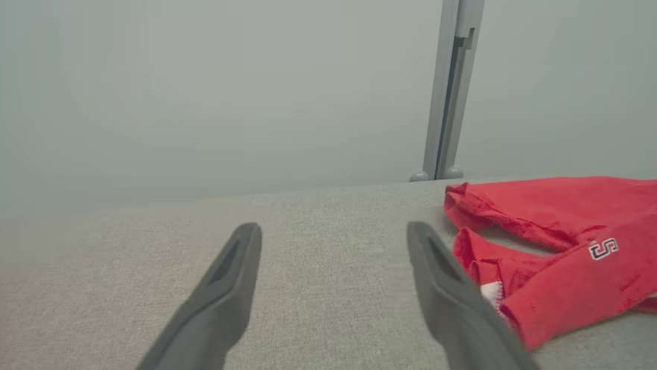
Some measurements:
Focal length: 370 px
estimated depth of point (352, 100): 0.63 m
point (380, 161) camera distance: 0.69 m
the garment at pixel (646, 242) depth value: 0.22 m
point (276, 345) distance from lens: 0.21 m
